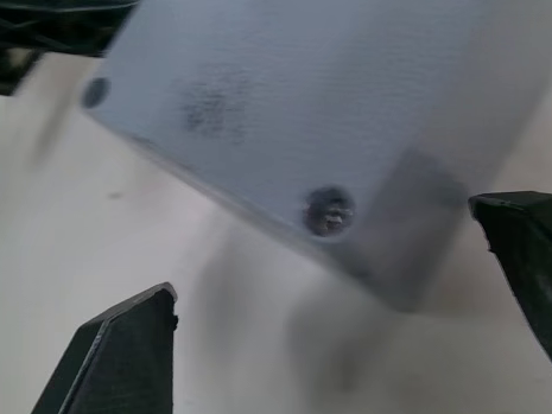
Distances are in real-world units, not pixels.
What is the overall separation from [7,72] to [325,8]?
13.6 centimetres

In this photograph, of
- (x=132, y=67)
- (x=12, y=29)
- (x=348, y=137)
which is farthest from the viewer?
(x=12, y=29)

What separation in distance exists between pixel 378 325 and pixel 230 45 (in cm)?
7.2

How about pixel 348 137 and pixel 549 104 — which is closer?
pixel 348 137

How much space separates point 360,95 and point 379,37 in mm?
10

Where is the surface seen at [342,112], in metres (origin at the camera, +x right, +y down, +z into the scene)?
(0.010, -0.015, 0.074)

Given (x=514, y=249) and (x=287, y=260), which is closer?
(x=514, y=249)

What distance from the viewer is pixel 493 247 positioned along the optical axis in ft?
0.299

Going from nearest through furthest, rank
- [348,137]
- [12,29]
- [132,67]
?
[348,137]
[132,67]
[12,29]

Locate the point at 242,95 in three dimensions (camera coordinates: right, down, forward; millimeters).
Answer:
(-6, -20, 83)

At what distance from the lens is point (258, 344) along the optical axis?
120 millimetres

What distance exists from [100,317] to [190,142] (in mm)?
36

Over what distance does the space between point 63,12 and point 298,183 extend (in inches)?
4.28

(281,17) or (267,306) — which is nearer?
(281,17)

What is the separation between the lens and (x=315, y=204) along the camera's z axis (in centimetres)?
7.1

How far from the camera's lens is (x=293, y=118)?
0.253ft

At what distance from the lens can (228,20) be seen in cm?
9.3

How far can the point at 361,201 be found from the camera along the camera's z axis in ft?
0.226

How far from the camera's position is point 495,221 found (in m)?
0.088

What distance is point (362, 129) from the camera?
72mm

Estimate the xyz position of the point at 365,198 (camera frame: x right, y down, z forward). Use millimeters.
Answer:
(13, -1, 69)

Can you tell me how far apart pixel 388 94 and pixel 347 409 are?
0.074m

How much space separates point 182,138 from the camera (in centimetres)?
8.5
